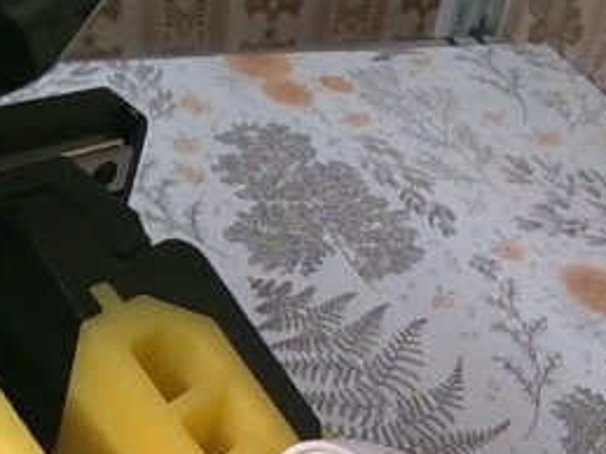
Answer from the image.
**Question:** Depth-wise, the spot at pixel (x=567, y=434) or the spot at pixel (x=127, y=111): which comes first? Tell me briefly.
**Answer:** The spot at pixel (x=127, y=111) is in front.

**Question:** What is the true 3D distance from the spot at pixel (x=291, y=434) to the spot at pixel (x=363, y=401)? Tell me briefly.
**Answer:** I get 10.9in.

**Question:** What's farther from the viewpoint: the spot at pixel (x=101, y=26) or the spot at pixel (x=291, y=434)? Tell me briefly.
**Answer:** The spot at pixel (x=101, y=26).

